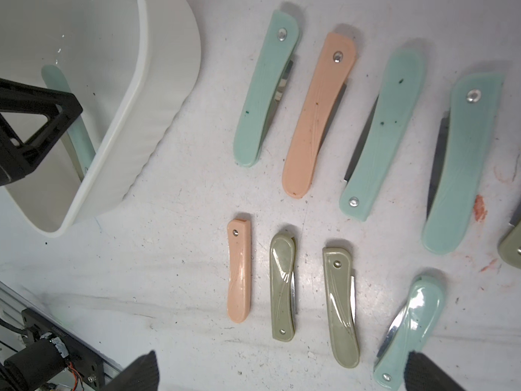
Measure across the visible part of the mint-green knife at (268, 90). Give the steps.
Actual size ≈ 2.4 cm
Edges: (250, 85), (282, 94)
Size in the image = sqrt((282 - 250)^2 + (94 - 85)^2) = 33 px
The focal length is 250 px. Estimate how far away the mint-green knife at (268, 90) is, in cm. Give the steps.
Depth = focal length * actual size / size in the image = 250 * 2.4 / 33 = 18.2 cm
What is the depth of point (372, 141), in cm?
16.0
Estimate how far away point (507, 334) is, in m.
0.168
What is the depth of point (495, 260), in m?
0.159
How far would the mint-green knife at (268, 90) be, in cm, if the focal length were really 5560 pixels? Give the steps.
Depth = focal length * actual size / size in the image = 5560 * 2.4 / 33 = 404.4 cm
